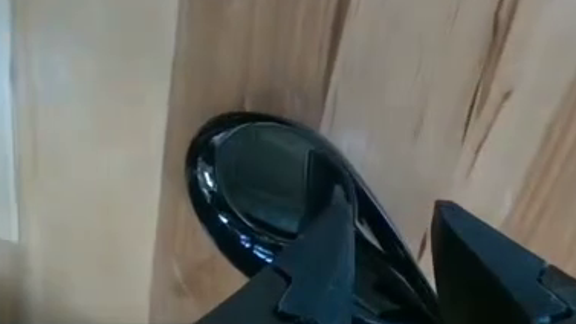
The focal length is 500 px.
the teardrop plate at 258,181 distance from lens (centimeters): 13.8
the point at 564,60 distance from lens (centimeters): 10.8
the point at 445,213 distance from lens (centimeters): 9.5
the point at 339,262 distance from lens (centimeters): 7.7
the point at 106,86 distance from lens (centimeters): 15.2
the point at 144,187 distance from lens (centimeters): 16.3
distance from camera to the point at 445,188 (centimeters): 13.1
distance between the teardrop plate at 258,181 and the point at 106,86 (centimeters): 5.5
